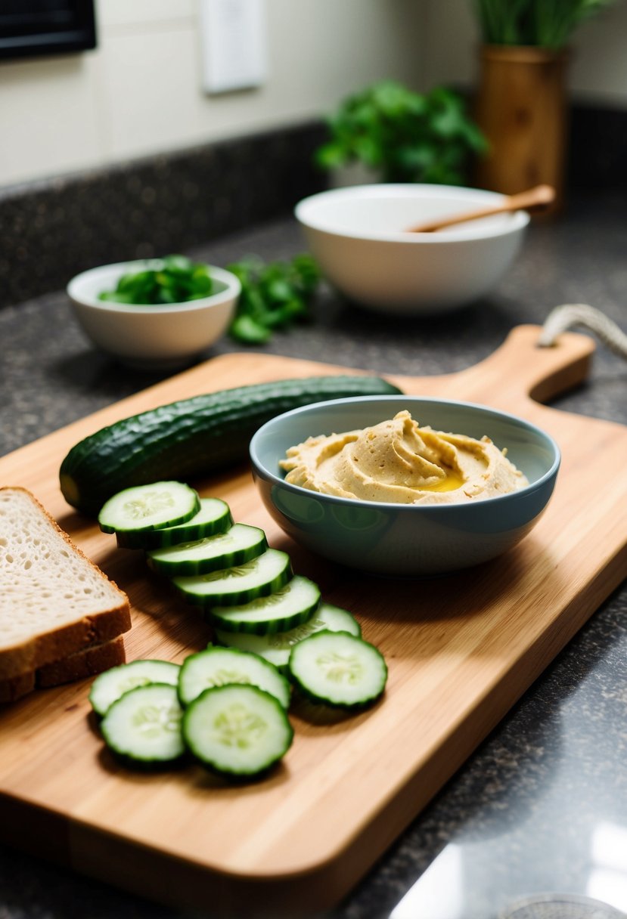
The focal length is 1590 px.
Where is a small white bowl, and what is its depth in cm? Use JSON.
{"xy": [404, 255], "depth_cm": 97.4}
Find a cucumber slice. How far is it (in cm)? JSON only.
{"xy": [291, 637], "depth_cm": 65.0}
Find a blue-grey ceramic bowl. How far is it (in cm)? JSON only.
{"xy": [405, 523], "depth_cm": 66.6}
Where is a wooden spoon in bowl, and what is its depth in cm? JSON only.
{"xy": [503, 207], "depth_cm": 101.9}
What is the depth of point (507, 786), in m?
0.615
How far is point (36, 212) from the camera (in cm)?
101.2
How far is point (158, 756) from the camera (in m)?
0.594
